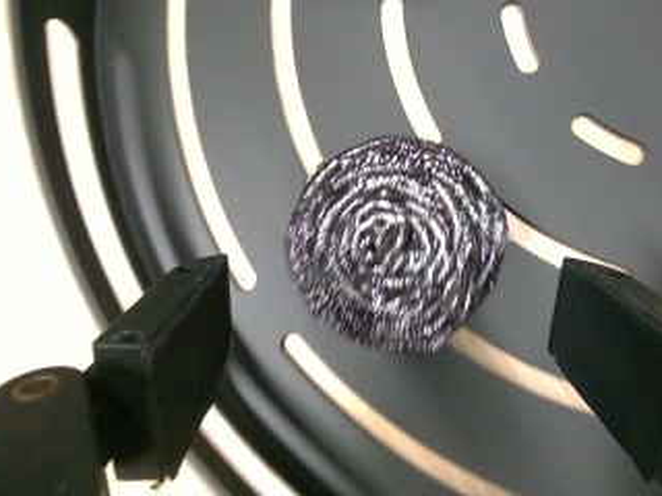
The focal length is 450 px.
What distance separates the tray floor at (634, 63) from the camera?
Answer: approx. 0.144m
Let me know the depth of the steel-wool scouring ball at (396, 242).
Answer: approx. 0.120m
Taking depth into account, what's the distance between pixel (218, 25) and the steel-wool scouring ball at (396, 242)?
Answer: approx. 0.111m
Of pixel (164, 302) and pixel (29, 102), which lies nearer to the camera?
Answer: pixel (164, 302)
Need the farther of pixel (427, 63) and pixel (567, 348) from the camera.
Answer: pixel (427, 63)
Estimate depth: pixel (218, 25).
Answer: approx. 0.167m
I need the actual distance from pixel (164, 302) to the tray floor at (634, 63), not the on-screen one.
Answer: approx. 0.161m
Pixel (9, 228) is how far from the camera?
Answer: approx. 0.179m
